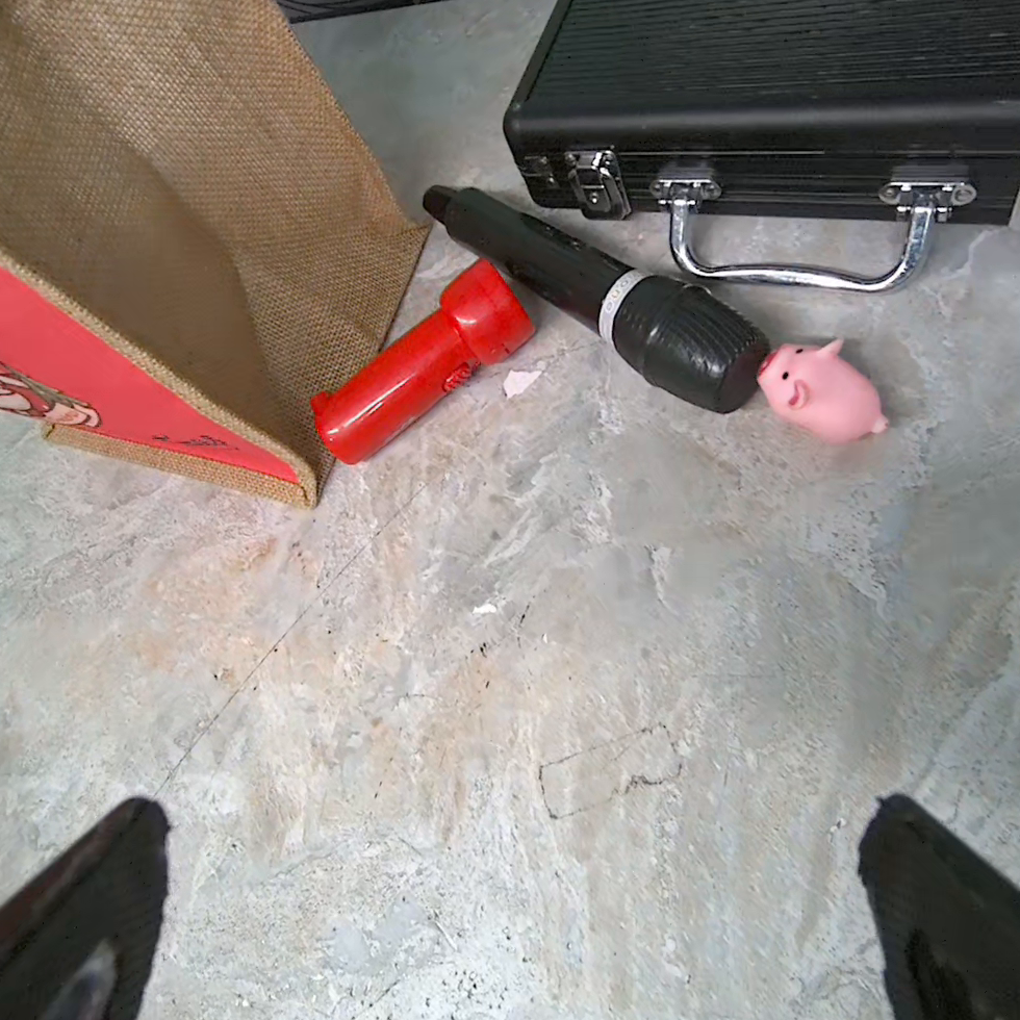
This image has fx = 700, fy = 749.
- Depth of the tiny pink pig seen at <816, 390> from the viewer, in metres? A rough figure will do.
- Maybe 0.27 metres.
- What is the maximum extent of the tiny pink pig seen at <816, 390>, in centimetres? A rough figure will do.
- It's 4 centimetres long.
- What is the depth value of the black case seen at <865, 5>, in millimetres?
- It's roughly 312 millimetres from the lens.
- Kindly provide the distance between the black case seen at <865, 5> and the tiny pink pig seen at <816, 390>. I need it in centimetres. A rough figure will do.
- It comes to 17 centimetres.
